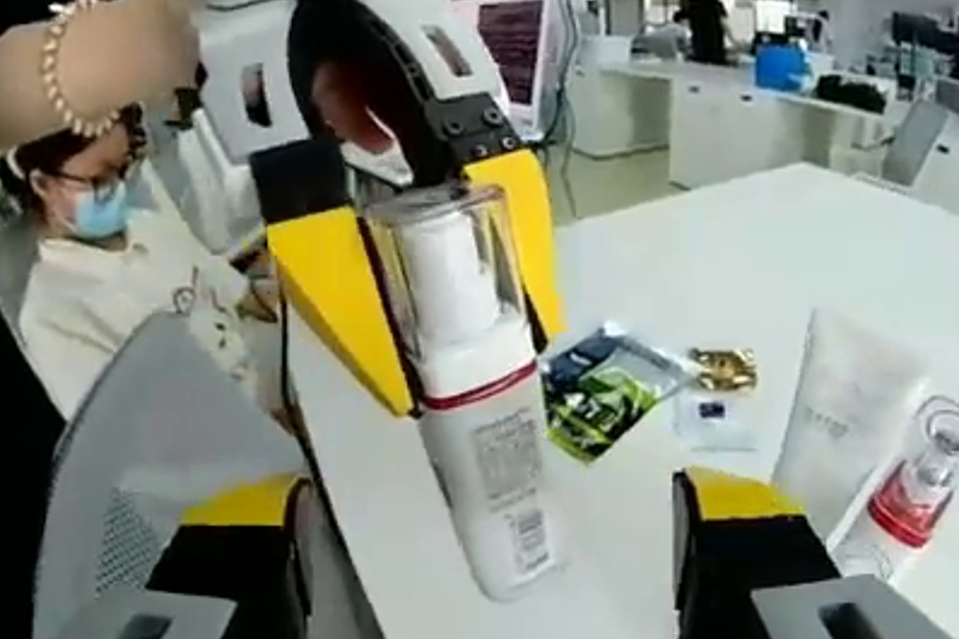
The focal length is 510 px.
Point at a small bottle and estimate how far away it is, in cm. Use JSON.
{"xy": [442, 237], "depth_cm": 10.2}
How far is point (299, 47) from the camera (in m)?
0.147
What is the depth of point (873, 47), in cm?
376.6
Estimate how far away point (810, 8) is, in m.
4.119
